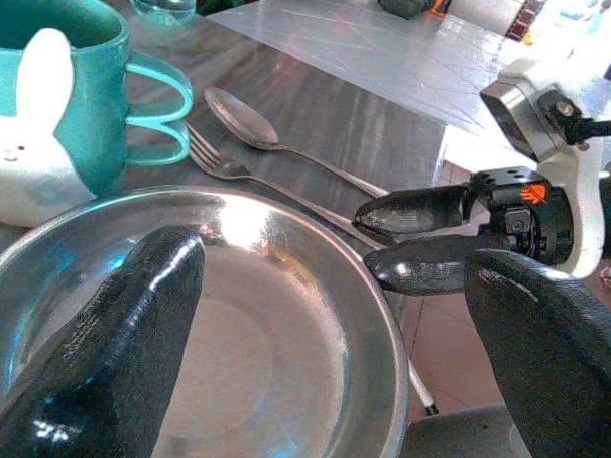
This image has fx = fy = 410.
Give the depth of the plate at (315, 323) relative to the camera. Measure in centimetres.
20.3 centimetres

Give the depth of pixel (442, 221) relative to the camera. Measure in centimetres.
24.9 centimetres

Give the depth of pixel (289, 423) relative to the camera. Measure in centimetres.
16.6 centimetres

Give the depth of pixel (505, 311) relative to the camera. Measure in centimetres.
8.3 centimetres

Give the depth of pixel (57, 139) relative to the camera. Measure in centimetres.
16.0 centimetres

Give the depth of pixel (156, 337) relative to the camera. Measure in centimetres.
7.1 centimetres

